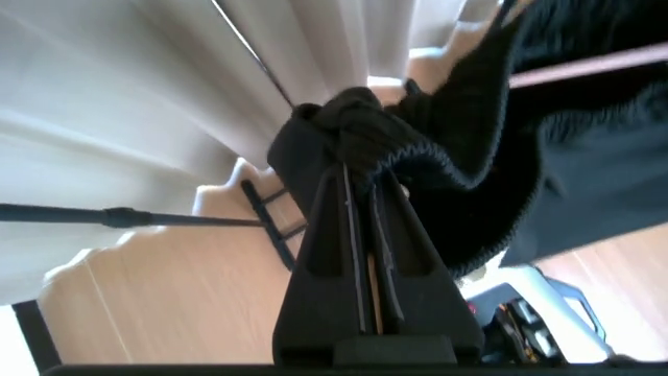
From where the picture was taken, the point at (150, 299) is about 1.42 metres away.
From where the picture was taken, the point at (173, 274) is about 1.42 metres away.
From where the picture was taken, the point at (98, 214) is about 0.49 metres away.
